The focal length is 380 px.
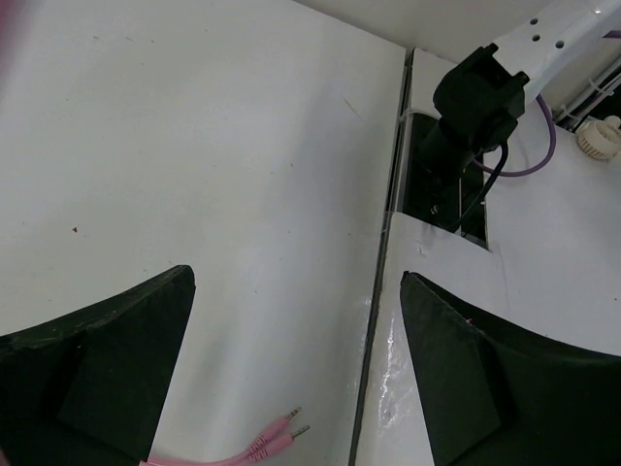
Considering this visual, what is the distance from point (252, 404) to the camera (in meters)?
0.294

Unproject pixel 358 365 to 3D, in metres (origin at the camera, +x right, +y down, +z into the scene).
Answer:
(0.042, 0.114, 0.335)

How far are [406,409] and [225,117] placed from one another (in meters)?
0.366

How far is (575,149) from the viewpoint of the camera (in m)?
0.653

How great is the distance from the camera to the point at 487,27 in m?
0.622

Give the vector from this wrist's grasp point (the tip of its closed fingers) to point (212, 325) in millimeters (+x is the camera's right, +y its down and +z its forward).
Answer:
(-76, 58, 169)

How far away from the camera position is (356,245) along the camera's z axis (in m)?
0.408

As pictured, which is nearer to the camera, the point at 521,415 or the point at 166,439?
the point at 521,415

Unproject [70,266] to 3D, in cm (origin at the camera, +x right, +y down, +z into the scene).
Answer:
(-19.7, 2.5, 31.1)

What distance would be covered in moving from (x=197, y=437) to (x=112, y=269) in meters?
0.153

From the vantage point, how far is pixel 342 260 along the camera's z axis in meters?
0.391

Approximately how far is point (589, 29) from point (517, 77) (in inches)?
2.76

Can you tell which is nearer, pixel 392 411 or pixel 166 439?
pixel 166 439

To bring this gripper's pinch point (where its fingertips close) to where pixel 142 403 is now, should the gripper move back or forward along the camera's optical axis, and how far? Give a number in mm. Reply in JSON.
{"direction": "back", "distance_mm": 42}

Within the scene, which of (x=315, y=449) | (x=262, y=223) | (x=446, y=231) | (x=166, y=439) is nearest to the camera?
(x=166, y=439)

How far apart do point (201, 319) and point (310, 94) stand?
349 mm

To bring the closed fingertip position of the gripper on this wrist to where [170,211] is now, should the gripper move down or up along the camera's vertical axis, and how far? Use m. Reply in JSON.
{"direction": "up", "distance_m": 0.041}

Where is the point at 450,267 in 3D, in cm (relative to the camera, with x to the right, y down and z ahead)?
(15.5, 3.4, 42.1)

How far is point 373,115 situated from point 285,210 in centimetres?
23.0

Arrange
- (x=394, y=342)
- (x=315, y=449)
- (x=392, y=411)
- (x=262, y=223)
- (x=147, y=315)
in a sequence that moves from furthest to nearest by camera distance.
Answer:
(x=262, y=223), (x=394, y=342), (x=392, y=411), (x=315, y=449), (x=147, y=315)

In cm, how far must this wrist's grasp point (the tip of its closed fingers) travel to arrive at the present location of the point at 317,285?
22.0

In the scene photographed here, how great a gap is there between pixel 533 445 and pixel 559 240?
0.535 meters

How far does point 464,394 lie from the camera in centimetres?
8.8

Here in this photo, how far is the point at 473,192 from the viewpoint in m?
0.503

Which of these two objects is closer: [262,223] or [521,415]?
[521,415]

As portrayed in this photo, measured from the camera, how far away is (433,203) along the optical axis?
462 millimetres

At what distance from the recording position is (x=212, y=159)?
0.414 meters
